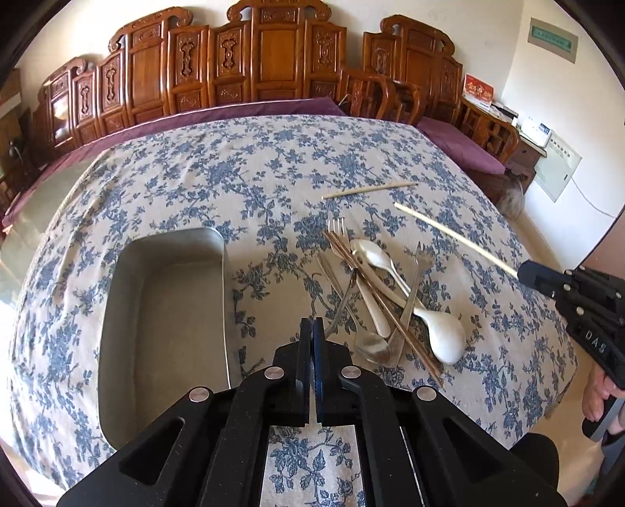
Question: What margin of depth does the counter at (274, 164) have over the point at (163, 352), in inches? Reply in plain English.
Answer: The depth gap between the point at (163, 352) and the farther counter at (274, 164) is 8.1 in.

Question: Does the point at (236, 75) appear closer to the camera than the point at (512, 337) in this picture?
Answer: no

Question: Compute the depth of the point at (245, 68) in camera coordinates. Give it in inches. Reply in plain English.
Answer: From the lens, the point at (245, 68) is about 34.0 in away.

Question: Which is farther out, the point at (308, 88) or the point at (277, 423)? Reply in plain English.
Answer: For the point at (308, 88) versus the point at (277, 423), the deeper object is the point at (308, 88).

Question: Camera-to-point at (394, 286) range, in inches? Reply in plain English.
Answer: Relative to the camera, the point at (394, 286) sits at a depth of 10.5 in.

